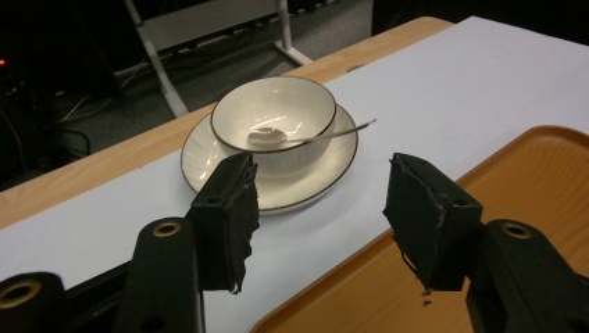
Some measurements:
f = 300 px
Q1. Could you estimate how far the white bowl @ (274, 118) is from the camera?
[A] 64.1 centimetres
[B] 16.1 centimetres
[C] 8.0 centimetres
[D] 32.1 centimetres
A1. [D]

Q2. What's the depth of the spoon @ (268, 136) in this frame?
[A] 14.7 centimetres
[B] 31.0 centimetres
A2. [B]

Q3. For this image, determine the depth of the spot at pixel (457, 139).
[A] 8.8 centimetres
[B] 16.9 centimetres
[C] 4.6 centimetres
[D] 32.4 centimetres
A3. [D]

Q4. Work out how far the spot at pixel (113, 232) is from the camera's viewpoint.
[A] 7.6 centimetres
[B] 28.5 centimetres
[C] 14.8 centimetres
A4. [B]

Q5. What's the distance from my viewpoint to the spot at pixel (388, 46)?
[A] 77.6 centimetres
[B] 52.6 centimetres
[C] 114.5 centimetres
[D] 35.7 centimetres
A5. [B]

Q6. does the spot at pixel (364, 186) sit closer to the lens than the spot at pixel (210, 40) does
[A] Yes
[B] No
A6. [A]

